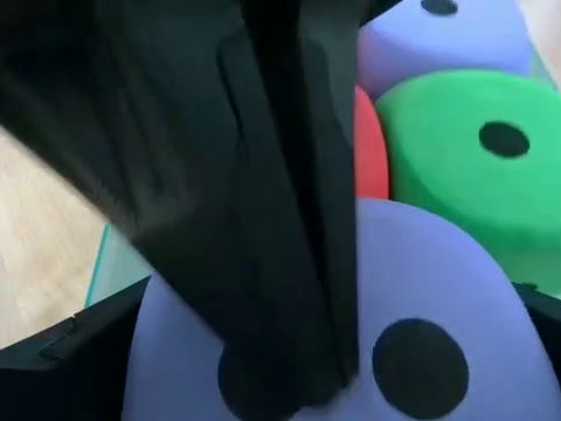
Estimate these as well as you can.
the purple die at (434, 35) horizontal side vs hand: right
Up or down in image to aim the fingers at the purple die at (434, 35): up
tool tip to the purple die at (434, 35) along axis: 6 cm
